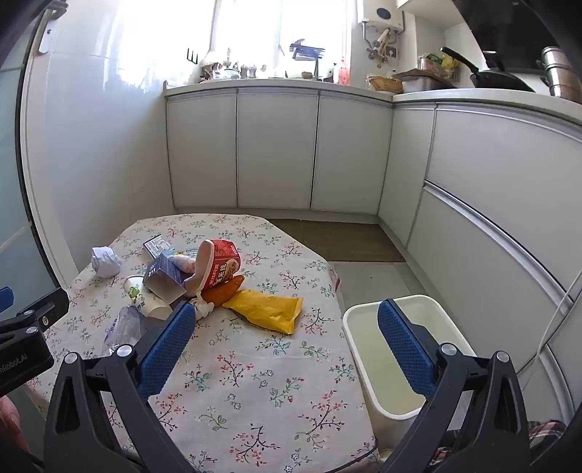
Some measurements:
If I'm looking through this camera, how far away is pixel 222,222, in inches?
Looks like 24.9 in.
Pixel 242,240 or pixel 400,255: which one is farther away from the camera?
That's pixel 400,255.
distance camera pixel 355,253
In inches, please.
Pixel 355,253 sits about 39.9 in away.
